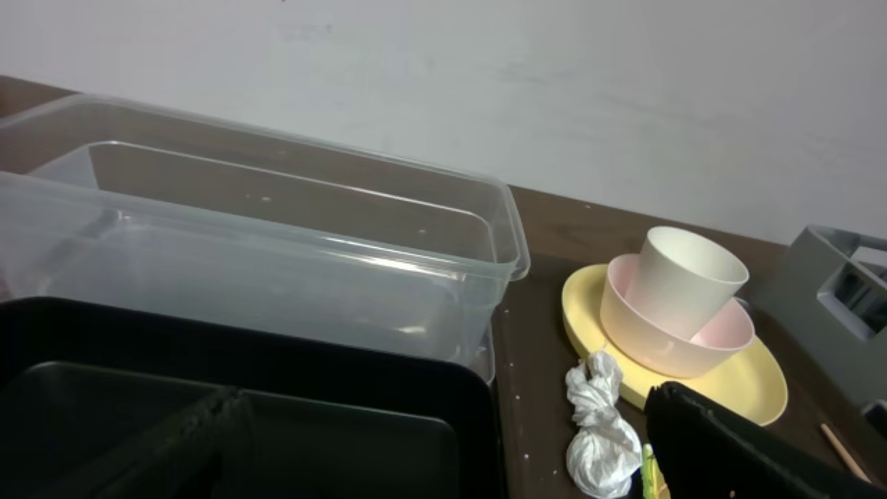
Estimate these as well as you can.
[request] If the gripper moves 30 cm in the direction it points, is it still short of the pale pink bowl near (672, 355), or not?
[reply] nope
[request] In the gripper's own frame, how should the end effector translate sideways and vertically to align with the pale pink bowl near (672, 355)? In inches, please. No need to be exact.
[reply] right: 7 in, down: 6 in
